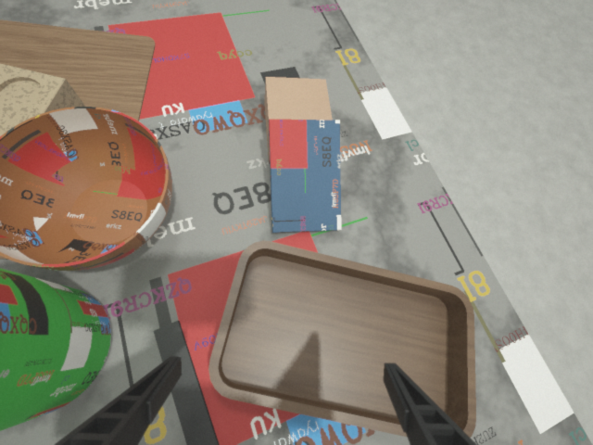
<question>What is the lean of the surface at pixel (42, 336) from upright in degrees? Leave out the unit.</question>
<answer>0</answer>
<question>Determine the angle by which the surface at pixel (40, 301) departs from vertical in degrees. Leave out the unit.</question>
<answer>0</answer>
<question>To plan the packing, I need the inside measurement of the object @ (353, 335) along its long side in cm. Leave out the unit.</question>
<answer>15.6</answer>
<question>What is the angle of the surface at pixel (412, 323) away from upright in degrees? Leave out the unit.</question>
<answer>90</answer>
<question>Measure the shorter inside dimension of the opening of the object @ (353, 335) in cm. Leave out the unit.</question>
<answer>8.6</answer>
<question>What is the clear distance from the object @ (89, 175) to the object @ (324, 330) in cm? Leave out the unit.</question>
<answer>5.5</answer>
